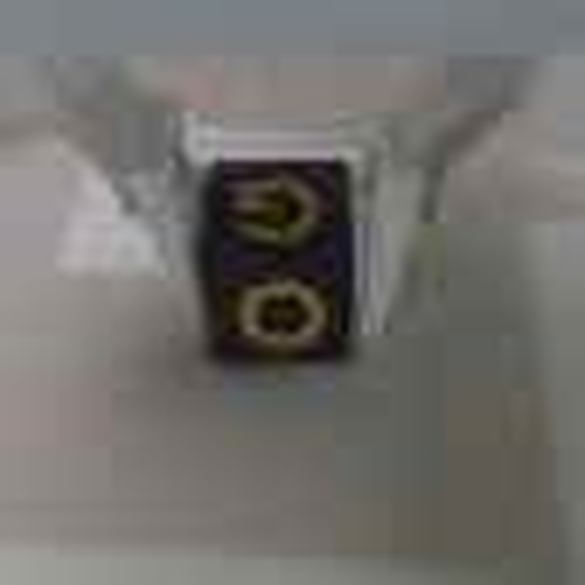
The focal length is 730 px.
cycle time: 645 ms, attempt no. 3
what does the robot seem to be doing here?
it seems to be gripping a block to pick it up or put it down.
What's the 3D distance point column 254, row 156 to the spot at column 295, row 490? (in cm)
That's roughly 11.4 centimeters.
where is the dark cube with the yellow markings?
between the two gripper fingers
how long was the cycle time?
the cycle time was 645 ms.
Quick one: depth of point column 163, row 414? (in cm)
16.9 centimeters or so.
Depth-wise, point column 163, row 316 or the spot at column 295, row 490: which comes first?
The spot at column 295, row 490, by the look of it.
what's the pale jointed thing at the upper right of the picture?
part of the robot's gripper
